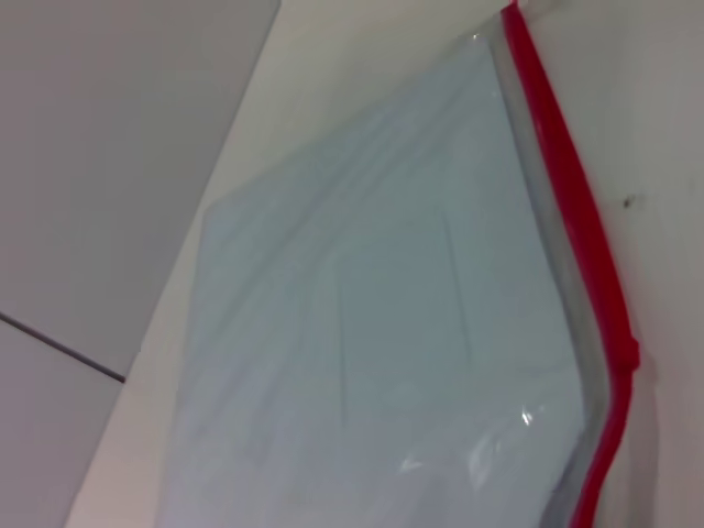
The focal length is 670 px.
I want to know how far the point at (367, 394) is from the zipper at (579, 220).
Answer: 0.115 meters
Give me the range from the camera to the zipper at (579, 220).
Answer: 0.274 meters
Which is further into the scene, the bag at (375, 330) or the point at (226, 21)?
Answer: the point at (226, 21)
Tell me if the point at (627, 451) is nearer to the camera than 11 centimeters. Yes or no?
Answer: no
